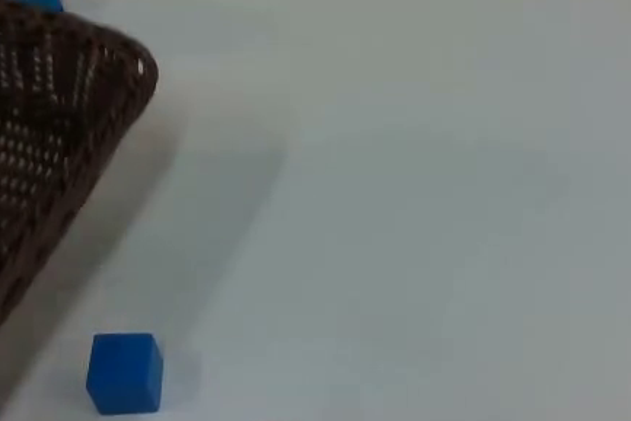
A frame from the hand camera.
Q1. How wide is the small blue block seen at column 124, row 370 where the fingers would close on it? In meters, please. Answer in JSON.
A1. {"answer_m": 0.036}

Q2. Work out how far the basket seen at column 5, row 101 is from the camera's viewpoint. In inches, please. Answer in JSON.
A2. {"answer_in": 22.5}

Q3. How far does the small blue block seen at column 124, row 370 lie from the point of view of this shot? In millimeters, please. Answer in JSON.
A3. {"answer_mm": 424}

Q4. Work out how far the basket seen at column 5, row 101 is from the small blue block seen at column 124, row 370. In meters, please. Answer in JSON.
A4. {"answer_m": 0.238}

